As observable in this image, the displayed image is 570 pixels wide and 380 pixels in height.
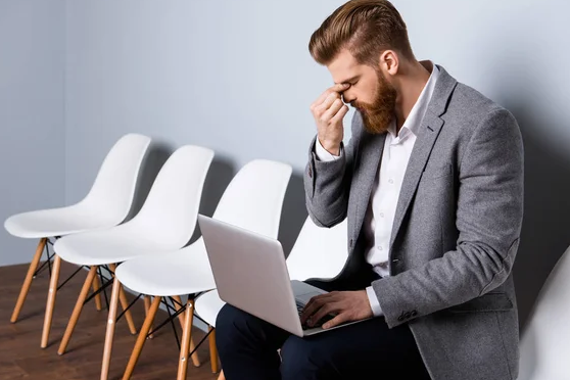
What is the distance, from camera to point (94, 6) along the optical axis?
4.23 m

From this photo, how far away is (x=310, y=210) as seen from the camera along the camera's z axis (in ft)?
6.84

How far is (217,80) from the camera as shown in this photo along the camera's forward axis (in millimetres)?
3337

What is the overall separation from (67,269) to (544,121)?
2998 millimetres

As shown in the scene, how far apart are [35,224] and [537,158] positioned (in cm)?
212

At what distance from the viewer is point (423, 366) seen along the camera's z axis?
1772 millimetres

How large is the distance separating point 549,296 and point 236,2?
182 cm

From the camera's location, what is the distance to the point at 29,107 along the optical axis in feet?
14.6

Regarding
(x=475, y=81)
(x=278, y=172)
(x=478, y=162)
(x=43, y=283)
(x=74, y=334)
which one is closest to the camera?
(x=478, y=162)

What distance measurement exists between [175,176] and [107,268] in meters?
0.43

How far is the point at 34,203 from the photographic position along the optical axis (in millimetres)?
4551

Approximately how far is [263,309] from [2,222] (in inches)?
119

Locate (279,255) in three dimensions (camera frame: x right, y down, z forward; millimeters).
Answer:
(-11, 130, 1664)

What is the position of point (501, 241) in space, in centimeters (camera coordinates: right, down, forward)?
(43, 10, 169)

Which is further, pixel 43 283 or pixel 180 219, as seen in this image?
pixel 43 283

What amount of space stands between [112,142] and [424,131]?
2.64 meters

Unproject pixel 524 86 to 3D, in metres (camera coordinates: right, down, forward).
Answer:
(0.60, -0.26, 2.12)

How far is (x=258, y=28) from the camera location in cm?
307

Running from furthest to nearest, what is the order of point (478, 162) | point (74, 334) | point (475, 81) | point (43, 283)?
point (43, 283), point (74, 334), point (475, 81), point (478, 162)

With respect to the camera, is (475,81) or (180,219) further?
(180,219)

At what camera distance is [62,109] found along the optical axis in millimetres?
4570

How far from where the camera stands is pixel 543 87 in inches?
81.5

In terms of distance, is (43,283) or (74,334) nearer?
(74,334)
